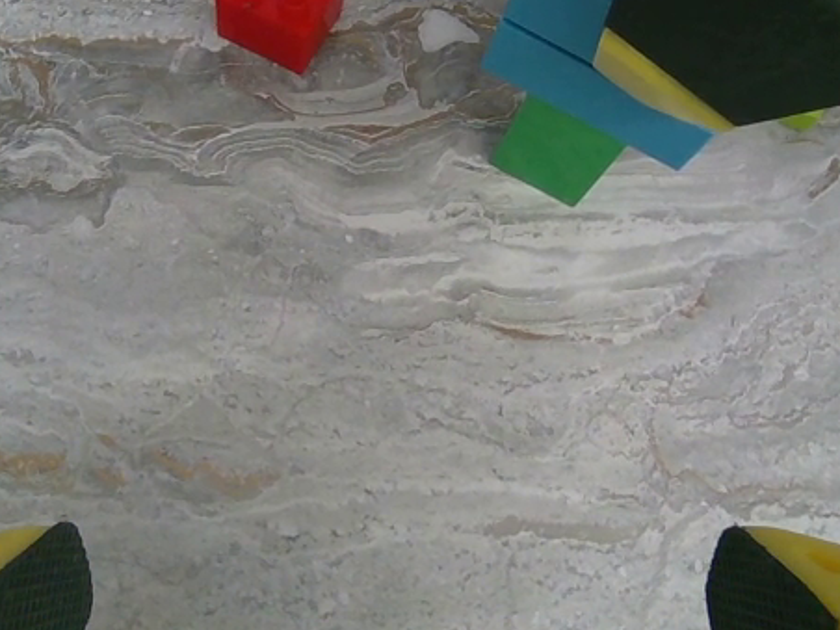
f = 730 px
- Looking at the image, is the blue brick @ column 560, row 2 situated on the gripper's left or right?
- Right
- Could you tell me how far to the left or right the green brick @ column 552, row 151 is from the fingers?
- Right by 5 centimeters
- How far must you still advance to be level with the blue brick @ column 560, row 2?
- 12 centimeters
- I need the approach-axis distance from the fingertips to the green brick @ column 552, row 151.
- 15 centimeters
